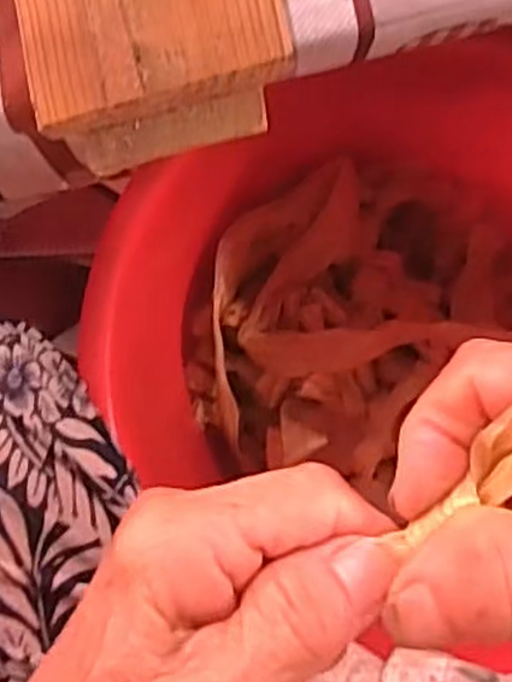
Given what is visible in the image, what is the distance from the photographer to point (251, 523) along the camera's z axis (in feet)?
0.647

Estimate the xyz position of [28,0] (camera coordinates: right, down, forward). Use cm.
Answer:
(-7.6, -11.4, 25.1)

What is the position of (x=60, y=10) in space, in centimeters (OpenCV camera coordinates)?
(-6.5, -11.0, 25.1)

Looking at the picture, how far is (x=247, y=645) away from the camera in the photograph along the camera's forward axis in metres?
0.186

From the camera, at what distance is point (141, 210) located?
38.7 centimetres

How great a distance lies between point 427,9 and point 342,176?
24.2 cm

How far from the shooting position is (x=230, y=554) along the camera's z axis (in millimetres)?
195

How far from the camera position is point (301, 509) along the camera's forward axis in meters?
0.201

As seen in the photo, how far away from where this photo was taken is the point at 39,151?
0.331 m

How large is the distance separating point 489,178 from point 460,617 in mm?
411

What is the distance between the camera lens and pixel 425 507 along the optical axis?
0.661 feet

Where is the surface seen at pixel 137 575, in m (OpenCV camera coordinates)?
(-0.027, 0.051, 0.191)

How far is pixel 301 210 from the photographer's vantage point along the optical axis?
0.538 meters

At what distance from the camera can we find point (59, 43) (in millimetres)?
252
